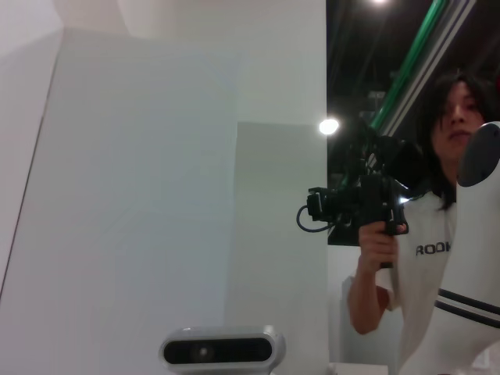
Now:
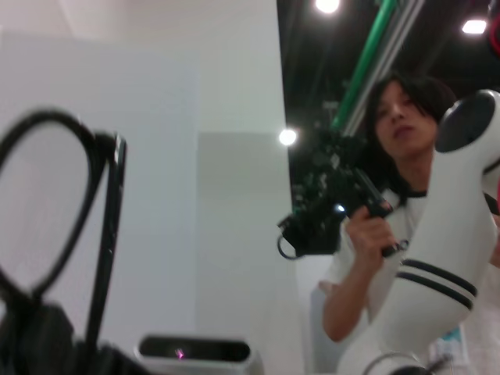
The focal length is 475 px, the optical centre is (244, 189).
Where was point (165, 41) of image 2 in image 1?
[212, 28]
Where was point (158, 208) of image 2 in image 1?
[195, 197]
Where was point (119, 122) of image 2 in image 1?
[164, 113]
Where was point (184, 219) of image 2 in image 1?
[219, 209]
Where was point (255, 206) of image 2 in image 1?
[290, 196]
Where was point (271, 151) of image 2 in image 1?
[310, 142]
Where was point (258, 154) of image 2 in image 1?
[297, 145]
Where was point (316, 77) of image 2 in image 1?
[363, 67]
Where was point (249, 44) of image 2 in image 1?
[295, 35]
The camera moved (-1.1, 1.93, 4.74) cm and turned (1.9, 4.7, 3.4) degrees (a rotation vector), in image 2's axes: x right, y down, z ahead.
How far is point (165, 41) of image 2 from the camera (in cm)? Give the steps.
Same point in image 1: (212, 28)
Lens distortion: small
Corrected for the turn = (212, 28) rotated by (-1.9, -4.7, -3.4) degrees = (164, 47)
Disparity in y = 47 - 41 = 6 px, too small to triangulate
Depth by eye ≈ 231.3 cm
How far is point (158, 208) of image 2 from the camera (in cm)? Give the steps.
Same point in image 1: (195, 197)
Lens distortion: small
Corrected for the turn = (195, 197) rotated by (-1.9, -4.7, -3.4) degrees = (156, 217)
Disparity in y = 217 - 208 = 9 px, too small to triangulate
Depth by eye ≈ 93.3 cm
